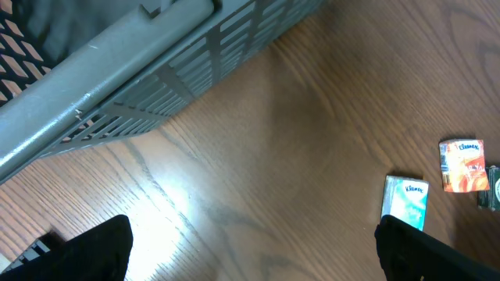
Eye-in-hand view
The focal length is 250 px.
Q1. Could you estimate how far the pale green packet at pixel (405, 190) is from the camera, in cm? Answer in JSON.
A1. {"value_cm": 34.4}

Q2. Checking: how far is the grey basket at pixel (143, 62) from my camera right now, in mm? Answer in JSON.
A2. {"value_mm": 113}

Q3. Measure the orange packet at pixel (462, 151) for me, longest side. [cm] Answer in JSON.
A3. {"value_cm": 7.3}

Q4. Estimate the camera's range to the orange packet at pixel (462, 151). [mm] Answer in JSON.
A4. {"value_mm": 355}

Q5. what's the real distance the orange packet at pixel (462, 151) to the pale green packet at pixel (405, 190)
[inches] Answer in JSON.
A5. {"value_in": 4.1}

